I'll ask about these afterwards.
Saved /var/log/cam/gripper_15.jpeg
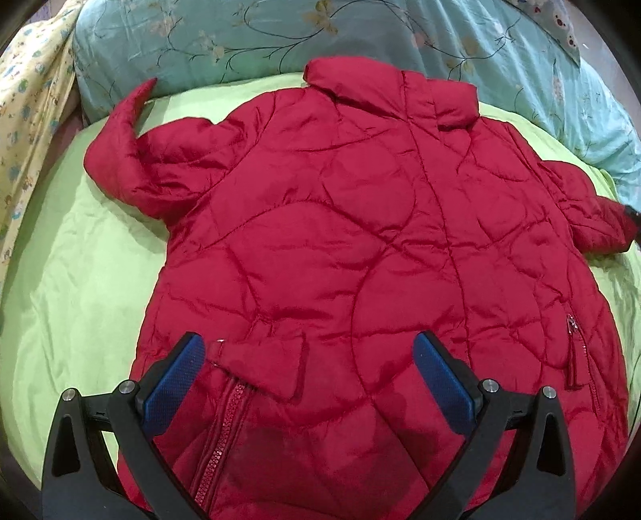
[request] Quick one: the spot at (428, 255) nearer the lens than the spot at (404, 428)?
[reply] no
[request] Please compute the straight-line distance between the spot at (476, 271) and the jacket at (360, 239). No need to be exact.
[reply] 10 centimetres
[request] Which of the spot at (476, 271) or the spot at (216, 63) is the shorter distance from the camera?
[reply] the spot at (476, 271)
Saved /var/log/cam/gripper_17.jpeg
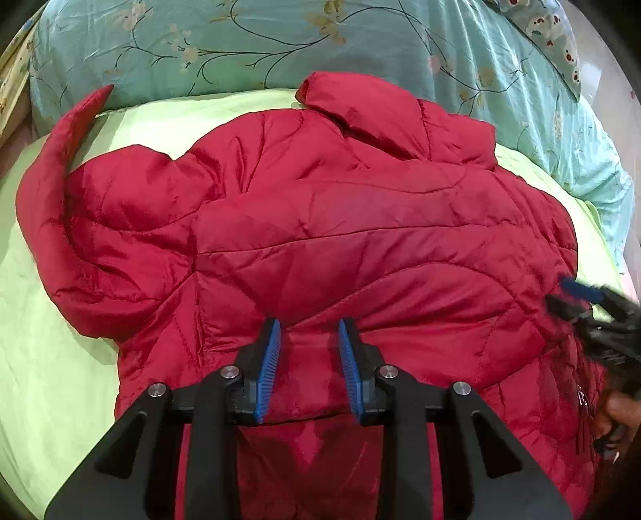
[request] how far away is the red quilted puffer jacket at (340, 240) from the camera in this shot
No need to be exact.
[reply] 12 centimetres
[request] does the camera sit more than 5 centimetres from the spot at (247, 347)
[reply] yes
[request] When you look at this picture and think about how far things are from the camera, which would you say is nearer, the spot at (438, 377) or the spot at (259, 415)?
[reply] the spot at (259, 415)
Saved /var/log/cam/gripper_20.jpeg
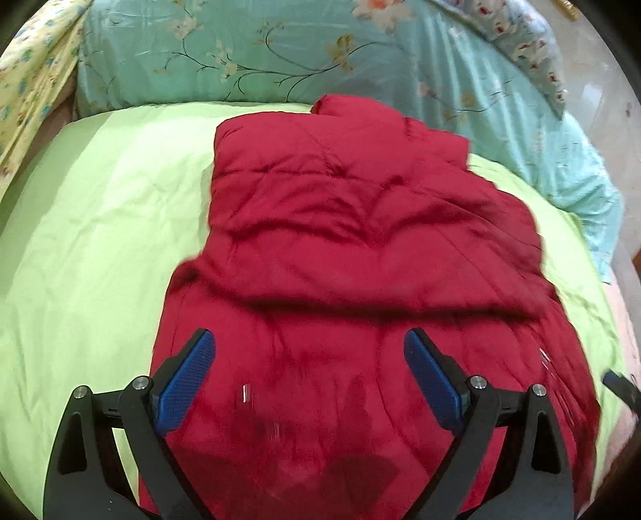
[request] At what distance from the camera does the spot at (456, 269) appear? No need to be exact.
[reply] 17 centimetres
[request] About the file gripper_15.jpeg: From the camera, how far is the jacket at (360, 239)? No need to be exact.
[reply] 17 centimetres
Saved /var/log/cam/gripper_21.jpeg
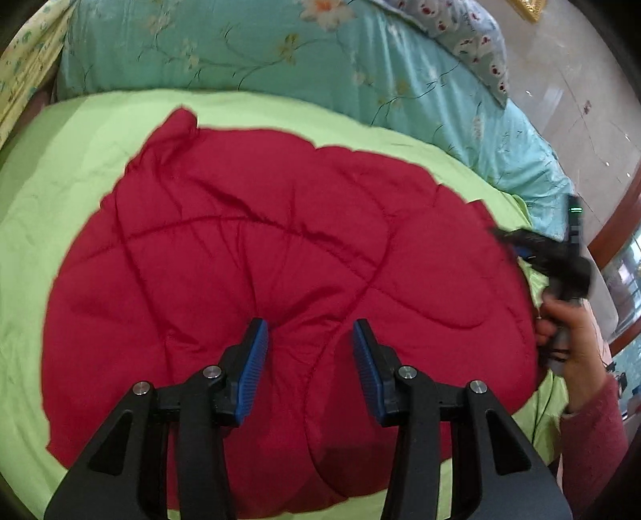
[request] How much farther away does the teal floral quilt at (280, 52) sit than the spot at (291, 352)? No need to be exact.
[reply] 21 centimetres
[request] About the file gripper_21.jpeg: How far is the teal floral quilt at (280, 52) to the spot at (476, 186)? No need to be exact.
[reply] 59 centimetres
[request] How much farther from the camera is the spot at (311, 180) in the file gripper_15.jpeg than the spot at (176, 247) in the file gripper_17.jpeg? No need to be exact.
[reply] 7 centimetres
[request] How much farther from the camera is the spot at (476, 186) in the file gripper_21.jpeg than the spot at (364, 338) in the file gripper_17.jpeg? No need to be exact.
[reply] 43 centimetres
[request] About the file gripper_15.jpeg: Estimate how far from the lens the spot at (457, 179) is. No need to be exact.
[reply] 21 centimetres
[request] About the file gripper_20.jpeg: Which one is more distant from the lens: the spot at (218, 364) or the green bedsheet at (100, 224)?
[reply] the green bedsheet at (100, 224)
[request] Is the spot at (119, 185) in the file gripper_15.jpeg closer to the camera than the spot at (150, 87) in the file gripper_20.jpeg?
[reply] yes
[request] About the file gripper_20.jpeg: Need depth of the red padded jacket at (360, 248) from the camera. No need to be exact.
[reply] 17 centimetres
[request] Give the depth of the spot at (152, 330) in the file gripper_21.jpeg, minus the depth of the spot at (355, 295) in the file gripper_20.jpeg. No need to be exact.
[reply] -5 centimetres
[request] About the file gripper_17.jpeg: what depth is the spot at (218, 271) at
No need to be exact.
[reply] 12 centimetres
